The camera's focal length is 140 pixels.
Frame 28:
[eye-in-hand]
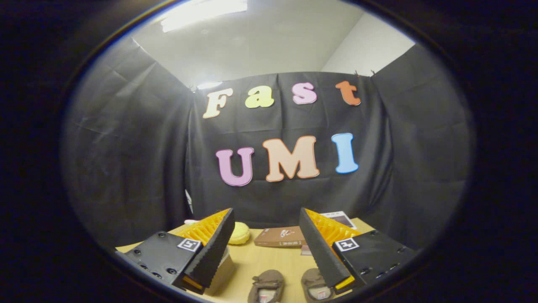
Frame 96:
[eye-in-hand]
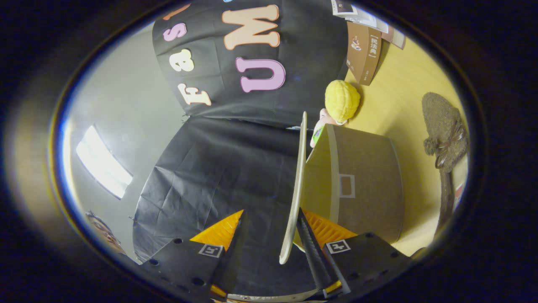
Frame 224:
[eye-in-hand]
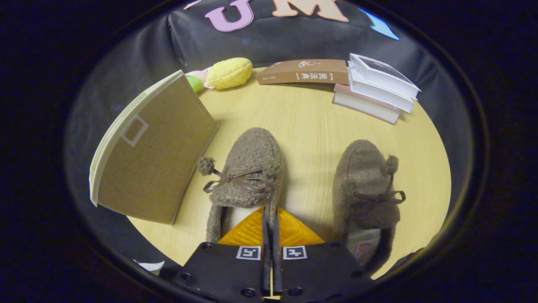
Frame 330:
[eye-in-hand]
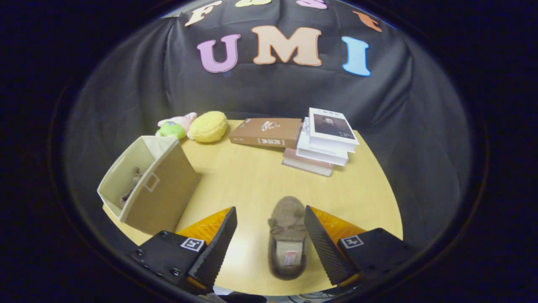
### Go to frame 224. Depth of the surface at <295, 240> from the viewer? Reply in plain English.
The surface at <295, 240> is at a depth of 83 mm.

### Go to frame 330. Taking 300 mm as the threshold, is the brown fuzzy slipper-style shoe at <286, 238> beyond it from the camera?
No.

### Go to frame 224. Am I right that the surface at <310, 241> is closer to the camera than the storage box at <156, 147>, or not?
Yes.

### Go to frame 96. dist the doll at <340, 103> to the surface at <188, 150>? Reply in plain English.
The Euclidean distance from the doll at <340, 103> to the surface at <188, 150> measures 1086 mm.

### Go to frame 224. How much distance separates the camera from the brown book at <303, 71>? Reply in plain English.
Seen from the camera, the brown book at <303, 71> lies at a depth of 283 mm.

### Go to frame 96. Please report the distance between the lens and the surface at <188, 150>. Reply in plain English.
The depth of the surface at <188, 150> is 970 mm.

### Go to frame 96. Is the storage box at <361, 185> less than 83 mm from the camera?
No.

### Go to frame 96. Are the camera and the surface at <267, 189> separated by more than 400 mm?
Yes.

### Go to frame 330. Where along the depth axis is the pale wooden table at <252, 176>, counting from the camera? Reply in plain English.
The pale wooden table at <252, 176> is at a depth of 423 mm.

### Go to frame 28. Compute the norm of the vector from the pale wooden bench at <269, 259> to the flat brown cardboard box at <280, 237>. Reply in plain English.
As the crow flies, the pale wooden bench at <269, 259> to the flat brown cardboard box at <280, 237> is 149 mm.

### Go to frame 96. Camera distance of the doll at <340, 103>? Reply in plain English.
The depth of the doll at <340, 103> is 381 mm.

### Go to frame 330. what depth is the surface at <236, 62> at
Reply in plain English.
In camera coordinates, the surface at <236, 62> has a depth of 592 mm.

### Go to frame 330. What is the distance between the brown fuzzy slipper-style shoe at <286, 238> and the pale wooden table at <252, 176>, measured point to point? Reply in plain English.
From the brown fuzzy slipper-style shoe at <286, 238> to the pale wooden table at <252, 176> it is 250 mm.

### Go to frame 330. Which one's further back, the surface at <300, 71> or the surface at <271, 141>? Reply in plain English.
For the surface at <300, 71> versus the surface at <271, 141>, the deeper object is the surface at <300, 71>.

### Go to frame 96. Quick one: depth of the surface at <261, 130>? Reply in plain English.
As far as I can tell, the surface at <261, 130> is 1078 mm from the camera.

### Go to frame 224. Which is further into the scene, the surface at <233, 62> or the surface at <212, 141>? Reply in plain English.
Of the surface at <233, 62> and the surface at <212, 141>, the more remote from the camera is the surface at <233, 62>.

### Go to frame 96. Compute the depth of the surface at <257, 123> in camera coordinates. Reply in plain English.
The surface at <257, 123> has a depth from the camera of 1136 mm.

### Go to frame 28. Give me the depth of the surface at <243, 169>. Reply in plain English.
The distance from the camera to the surface at <243, 169> is 1014 mm.

